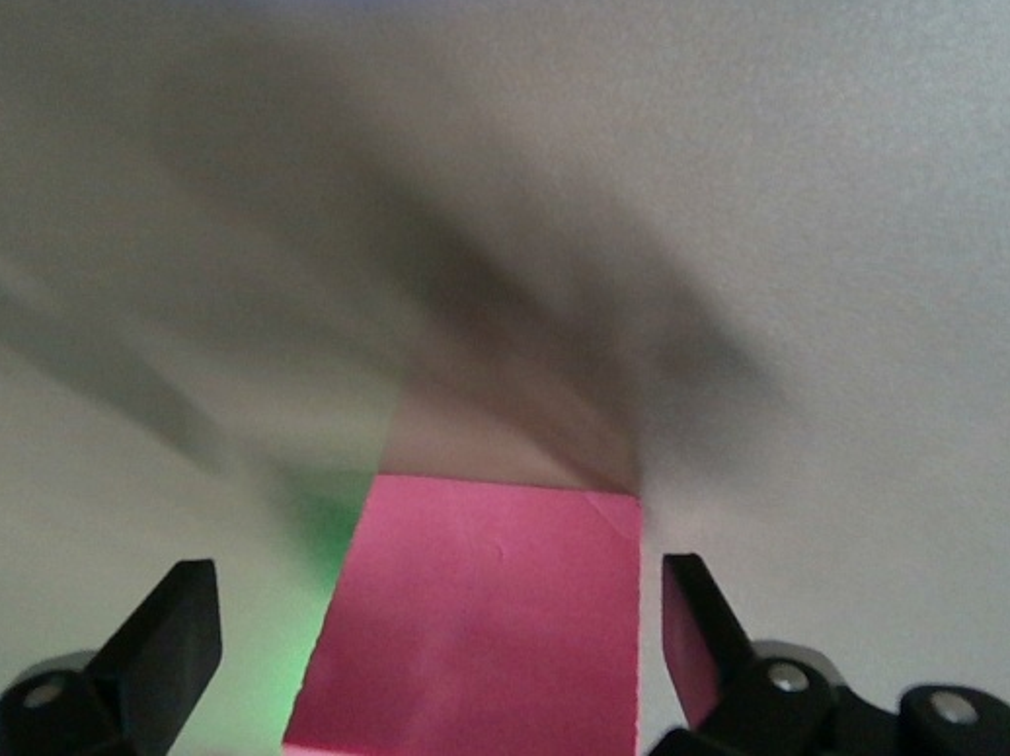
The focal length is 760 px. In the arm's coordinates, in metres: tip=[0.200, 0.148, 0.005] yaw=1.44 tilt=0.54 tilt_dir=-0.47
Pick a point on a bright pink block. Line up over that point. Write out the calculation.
Bright pink block: at (480, 630)
Going straight down, the gripper lands at: (454, 520)
Offset right in the image: about 0.012 m
Offset up in the image: about 0.015 m, after correcting for the viewing angle (in raw pixels, the point is below the landing spot)
Image right, in the arm's axes = (cos(yaw), sin(yaw)) = (cos(1.44), sin(1.44)) = (0.130, 0.991)
Image up, in the arm's axes = (-sin(yaw), cos(yaw)) = (-0.991, 0.130)
Move = offset right * image right + offset up * image up = 0.012 * (0.130, 0.991) + 0.015 * (-0.991, 0.130) = (-0.013, 0.014) m
Goal = tip + move = (0.200, 0.148) + (-0.013, 0.014) = (0.187, 0.162) m
Distance to move = sqrt((-0.013)^2 + 0.014^2) = 0.019 m
Already lined up (within 0.02 m)? 0.019 < 0.02, so yes
